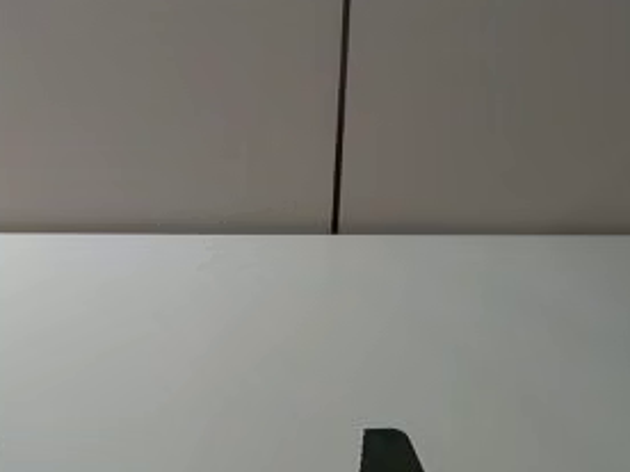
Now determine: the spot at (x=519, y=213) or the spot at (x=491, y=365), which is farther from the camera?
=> spot at (x=519, y=213)
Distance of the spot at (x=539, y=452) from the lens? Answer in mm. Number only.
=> 405
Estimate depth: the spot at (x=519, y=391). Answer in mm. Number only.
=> 445
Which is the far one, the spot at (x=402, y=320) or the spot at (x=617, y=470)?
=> spot at (x=402, y=320)
